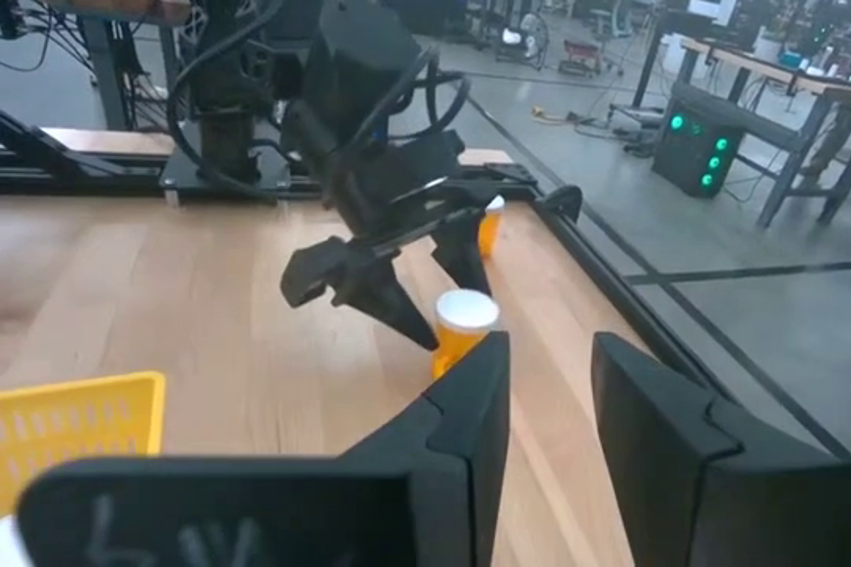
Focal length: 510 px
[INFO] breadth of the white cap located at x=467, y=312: 1.7 in
